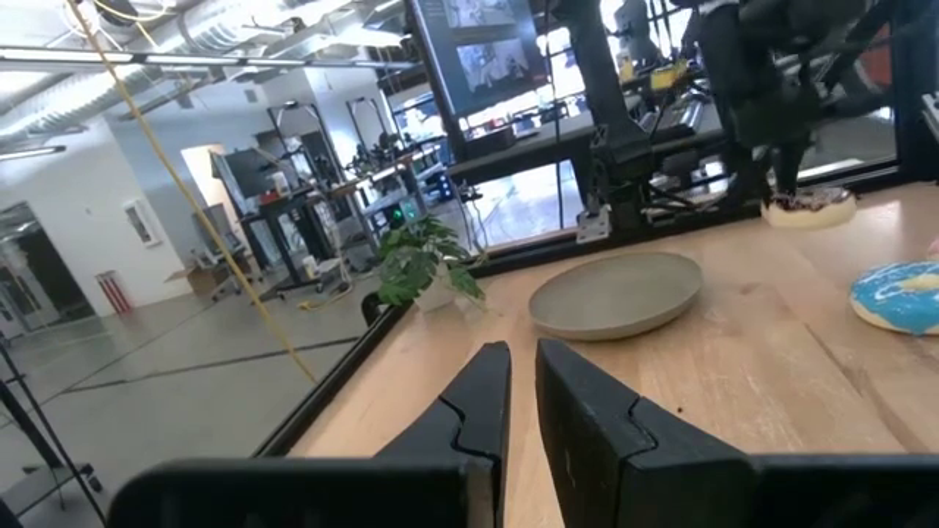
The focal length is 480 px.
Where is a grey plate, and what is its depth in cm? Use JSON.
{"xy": [614, 298], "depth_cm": 56.0}
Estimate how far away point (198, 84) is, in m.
4.55
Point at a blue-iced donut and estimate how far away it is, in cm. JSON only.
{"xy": [895, 294], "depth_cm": 36.2}
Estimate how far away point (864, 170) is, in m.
0.63
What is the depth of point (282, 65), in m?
4.68
